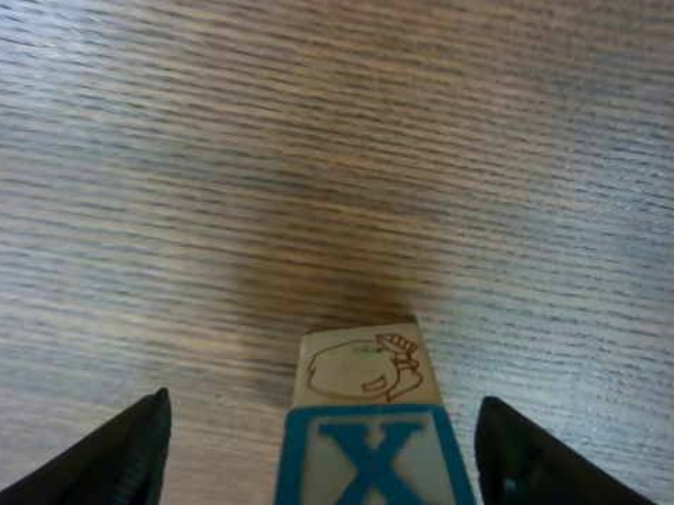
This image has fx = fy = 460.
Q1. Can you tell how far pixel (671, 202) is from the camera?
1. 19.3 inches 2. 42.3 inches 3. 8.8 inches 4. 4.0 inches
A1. 4. 4.0 inches

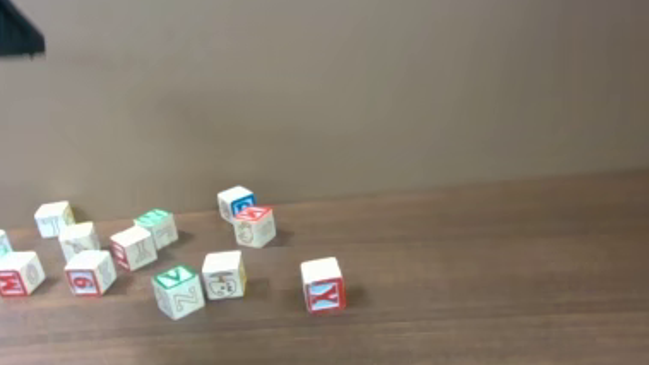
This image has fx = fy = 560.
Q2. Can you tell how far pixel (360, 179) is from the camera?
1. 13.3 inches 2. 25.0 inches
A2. 2. 25.0 inches

